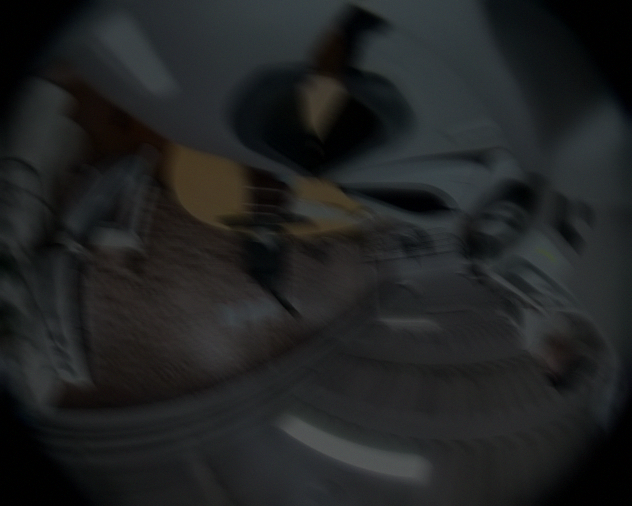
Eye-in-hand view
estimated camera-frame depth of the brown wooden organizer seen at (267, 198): 0.4 m
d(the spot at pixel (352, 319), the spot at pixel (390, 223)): 2.7 m
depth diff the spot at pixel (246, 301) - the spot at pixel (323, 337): -1.0 m
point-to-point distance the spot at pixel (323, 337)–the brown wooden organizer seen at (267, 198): 3.1 m
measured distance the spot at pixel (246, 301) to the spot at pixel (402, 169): 2.1 m
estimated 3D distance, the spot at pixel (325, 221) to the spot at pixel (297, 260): 1.9 m
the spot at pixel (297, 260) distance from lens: 2.6 m
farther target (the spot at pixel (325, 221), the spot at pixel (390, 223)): the spot at pixel (390, 223)
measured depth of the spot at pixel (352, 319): 3.8 m
